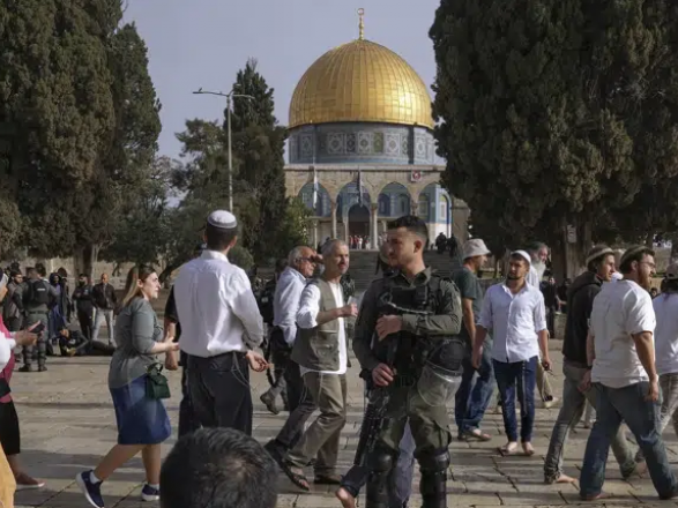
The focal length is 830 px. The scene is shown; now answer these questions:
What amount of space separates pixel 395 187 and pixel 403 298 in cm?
5297

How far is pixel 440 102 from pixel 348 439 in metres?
18.7

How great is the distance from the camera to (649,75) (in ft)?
72.9

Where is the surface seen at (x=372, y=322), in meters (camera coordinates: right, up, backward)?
(0.17, -0.36, -4.29)

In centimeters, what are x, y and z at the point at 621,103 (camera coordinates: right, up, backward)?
(766, 408, -2225)

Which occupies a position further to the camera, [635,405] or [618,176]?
[618,176]

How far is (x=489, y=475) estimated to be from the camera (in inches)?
237

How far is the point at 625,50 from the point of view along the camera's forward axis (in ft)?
69.7

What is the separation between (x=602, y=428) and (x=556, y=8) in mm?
18717

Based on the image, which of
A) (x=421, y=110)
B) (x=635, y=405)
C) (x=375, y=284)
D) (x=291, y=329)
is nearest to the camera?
(x=375, y=284)

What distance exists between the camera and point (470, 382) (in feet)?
23.5

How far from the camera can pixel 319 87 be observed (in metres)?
58.5

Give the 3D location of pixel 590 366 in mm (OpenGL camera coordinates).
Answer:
(1778, -795, -5803)

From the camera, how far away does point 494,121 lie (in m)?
22.7

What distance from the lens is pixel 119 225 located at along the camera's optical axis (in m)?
29.2

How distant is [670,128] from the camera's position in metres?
21.8

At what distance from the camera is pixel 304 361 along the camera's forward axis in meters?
5.57

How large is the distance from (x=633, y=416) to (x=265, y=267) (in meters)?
35.7

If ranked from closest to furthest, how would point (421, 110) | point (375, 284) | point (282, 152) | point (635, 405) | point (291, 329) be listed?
point (375, 284) → point (635, 405) → point (291, 329) → point (282, 152) → point (421, 110)

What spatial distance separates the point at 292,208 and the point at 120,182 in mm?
15780

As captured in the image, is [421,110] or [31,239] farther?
[421,110]

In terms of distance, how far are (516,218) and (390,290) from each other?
19.6m

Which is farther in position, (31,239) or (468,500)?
(31,239)
